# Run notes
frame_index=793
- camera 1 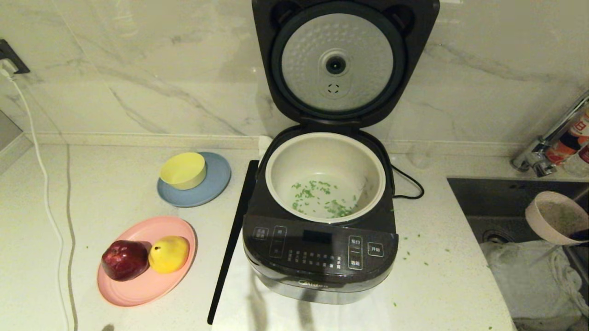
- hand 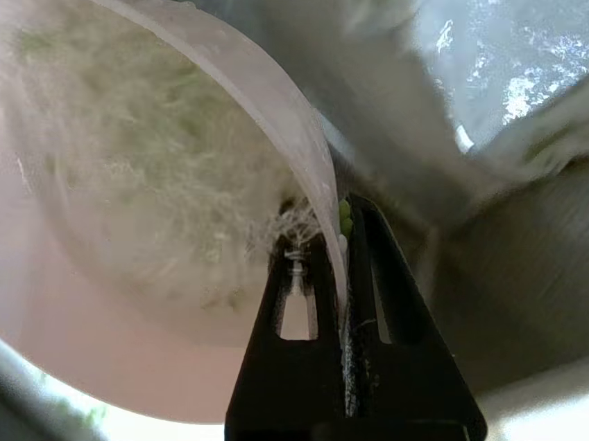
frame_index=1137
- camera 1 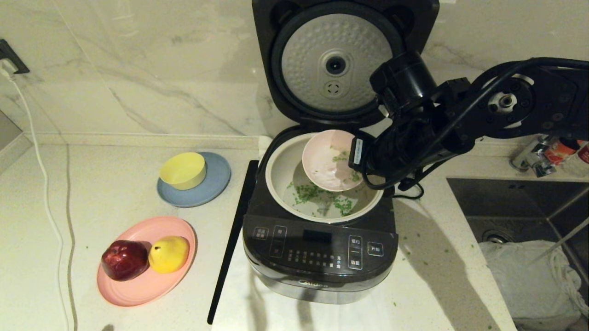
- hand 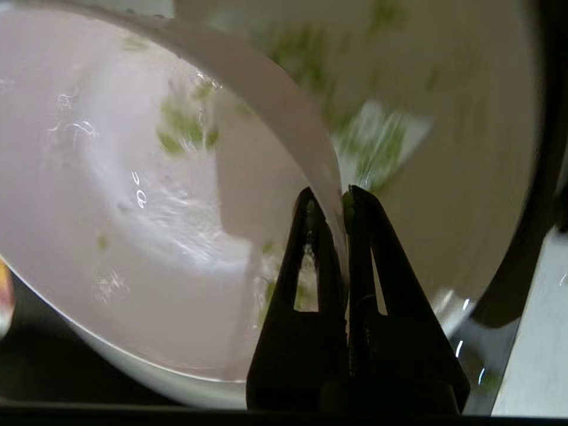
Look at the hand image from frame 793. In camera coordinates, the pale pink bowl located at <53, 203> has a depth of 18.8 centimetres.
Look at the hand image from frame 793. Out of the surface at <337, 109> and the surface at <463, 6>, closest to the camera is the surface at <463, 6>.
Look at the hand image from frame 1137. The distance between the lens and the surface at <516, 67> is 24.2 centimetres.
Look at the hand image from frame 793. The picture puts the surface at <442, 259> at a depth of 43.1 centimetres.
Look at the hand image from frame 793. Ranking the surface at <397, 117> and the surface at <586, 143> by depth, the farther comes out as the surface at <397, 117>.
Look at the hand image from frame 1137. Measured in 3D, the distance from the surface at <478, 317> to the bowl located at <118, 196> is 27.7 centimetres.
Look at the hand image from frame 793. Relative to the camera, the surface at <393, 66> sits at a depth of 36.4 centimetres.
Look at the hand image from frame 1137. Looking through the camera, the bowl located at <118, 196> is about 18.8 centimetres away.
